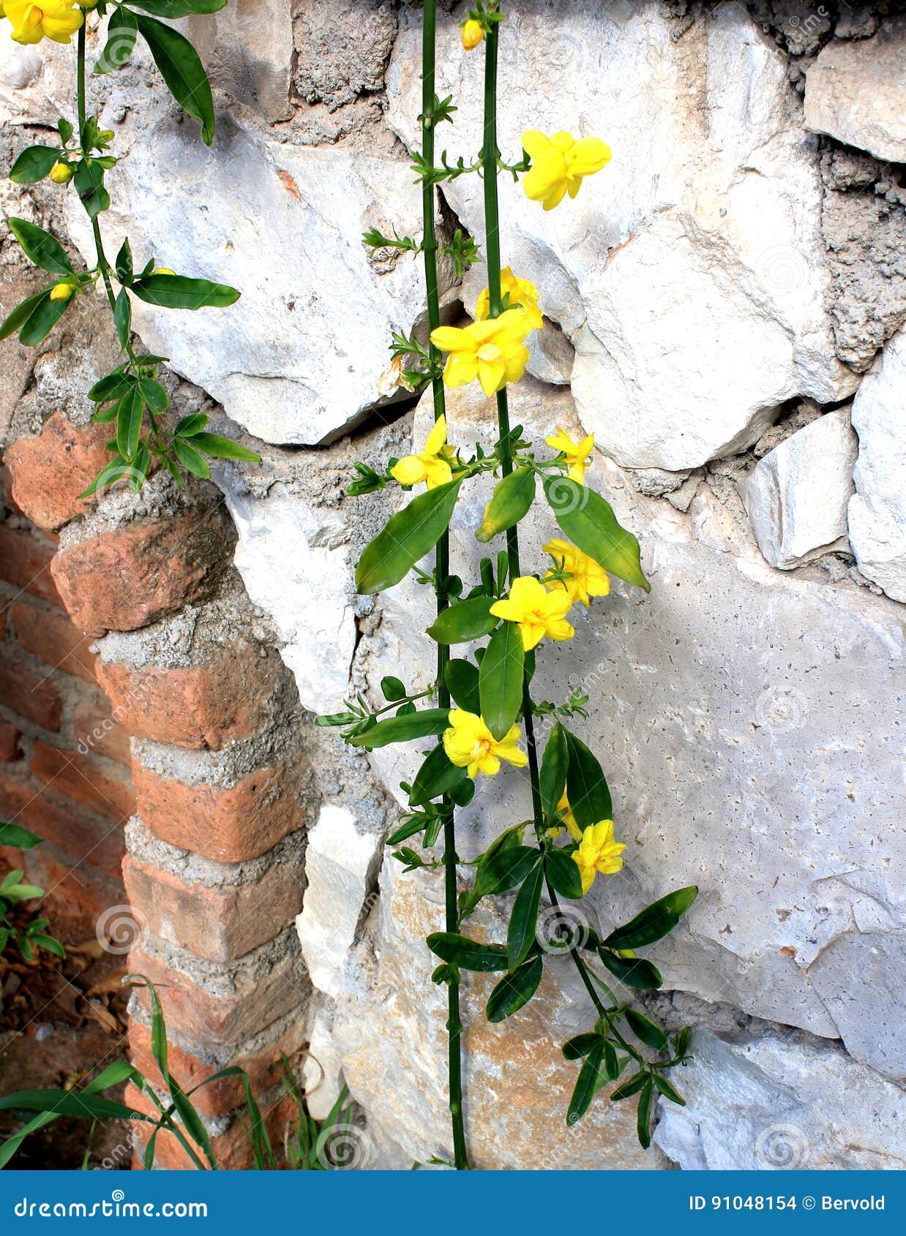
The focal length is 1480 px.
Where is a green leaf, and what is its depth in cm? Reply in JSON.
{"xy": [181, 72], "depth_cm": 73.4}
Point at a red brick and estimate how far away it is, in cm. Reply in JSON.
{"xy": [195, 698], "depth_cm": 90.9}
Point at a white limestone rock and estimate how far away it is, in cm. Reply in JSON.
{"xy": [335, 893], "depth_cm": 99.1}
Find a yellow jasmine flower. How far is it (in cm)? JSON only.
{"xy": [484, 351], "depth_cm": 65.9}
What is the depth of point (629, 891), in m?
0.828
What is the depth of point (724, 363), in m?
0.711
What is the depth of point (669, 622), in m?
0.764
